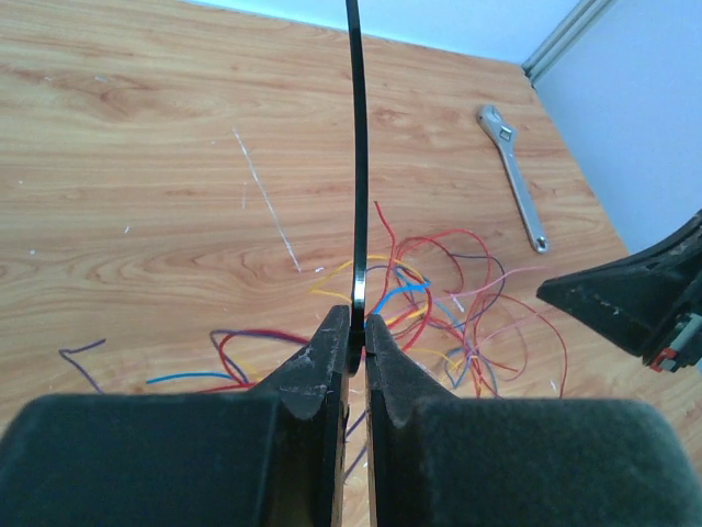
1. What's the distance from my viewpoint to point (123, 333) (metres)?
Its depth is about 0.309 m.
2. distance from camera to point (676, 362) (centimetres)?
Its depth is about 27.6 cm.
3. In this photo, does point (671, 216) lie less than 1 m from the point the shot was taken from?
yes
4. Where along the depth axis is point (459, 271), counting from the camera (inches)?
The camera is 19.0 in from point (459, 271).
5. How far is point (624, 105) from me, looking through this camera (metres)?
It's roughly 0.703 m from the lens.
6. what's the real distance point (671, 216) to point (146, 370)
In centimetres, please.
Roughly 75.0 cm in a straight line.
